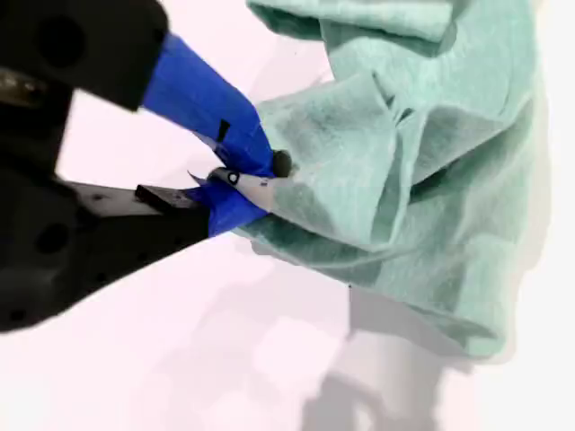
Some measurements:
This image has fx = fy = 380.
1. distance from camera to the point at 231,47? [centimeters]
23.8 centimeters
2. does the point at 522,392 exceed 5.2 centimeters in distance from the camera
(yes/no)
Yes
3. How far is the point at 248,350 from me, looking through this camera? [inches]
7.7 inches
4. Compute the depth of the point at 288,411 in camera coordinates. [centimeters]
17.6 centimeters
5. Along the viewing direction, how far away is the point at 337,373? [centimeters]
16.4 centimeters
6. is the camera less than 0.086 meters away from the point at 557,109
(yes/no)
No
